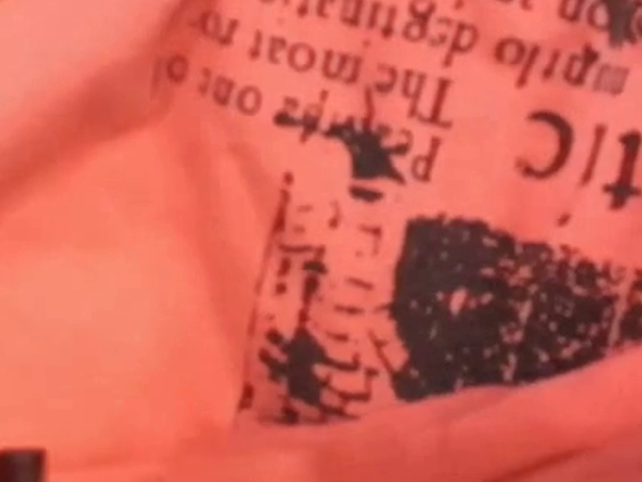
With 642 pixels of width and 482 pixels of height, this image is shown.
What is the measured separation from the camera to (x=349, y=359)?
19.9cm

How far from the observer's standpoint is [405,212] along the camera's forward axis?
19.5 cm

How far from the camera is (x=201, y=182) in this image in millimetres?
198

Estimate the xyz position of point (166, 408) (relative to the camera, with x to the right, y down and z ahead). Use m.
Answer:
(-0.027, 0.030, 0.207)

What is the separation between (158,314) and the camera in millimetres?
205

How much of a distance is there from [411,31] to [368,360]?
0.054m

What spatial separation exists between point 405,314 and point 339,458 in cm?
2.6

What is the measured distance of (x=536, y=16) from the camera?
189 mm

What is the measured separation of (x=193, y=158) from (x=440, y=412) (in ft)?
0.194

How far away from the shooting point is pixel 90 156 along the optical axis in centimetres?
19.8

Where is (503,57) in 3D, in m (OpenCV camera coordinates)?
(0.027, -0.028, 0.191)

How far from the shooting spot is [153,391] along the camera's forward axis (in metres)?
0.206

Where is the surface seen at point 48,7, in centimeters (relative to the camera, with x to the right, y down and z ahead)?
(-4.1, -3.6, 17.9)

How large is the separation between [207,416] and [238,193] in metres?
0.041

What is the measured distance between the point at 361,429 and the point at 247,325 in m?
0.026

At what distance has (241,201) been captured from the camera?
7.71 inches

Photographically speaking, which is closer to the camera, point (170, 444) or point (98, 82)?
point (98, 82)

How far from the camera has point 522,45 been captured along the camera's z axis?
190mm
